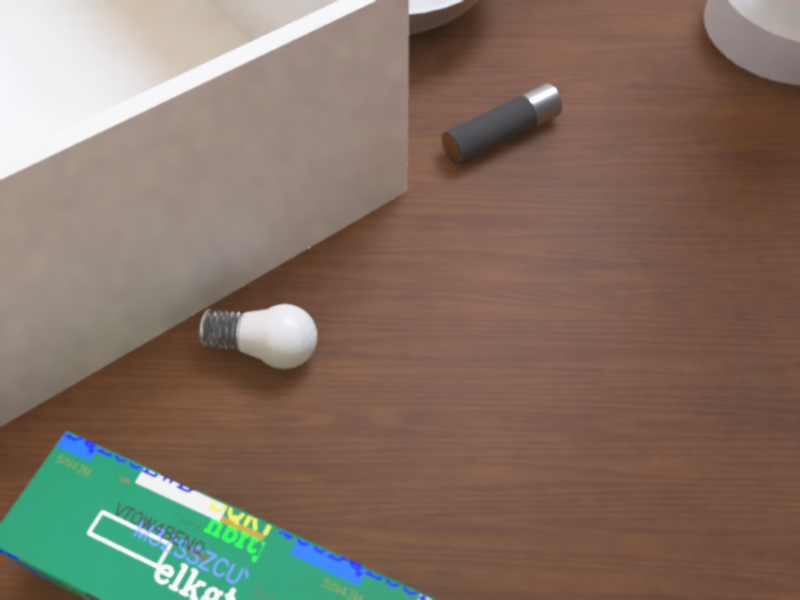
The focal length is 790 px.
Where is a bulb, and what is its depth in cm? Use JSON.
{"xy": [263, 334], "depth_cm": 32.7}
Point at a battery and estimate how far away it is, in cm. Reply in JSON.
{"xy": [501, 124], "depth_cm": 40.1}
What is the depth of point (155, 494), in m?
0.274
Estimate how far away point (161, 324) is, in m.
0.351
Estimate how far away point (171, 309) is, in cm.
34.8
